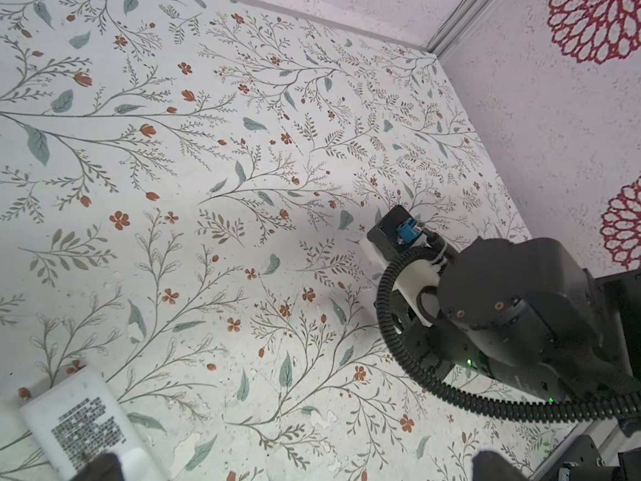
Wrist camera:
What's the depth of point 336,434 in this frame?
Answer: 34.8 centimeters.
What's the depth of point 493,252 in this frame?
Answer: 22.5 centimeters.
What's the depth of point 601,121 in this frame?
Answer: 68.6 centimeters.
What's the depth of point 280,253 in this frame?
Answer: 40.3 centimeters.
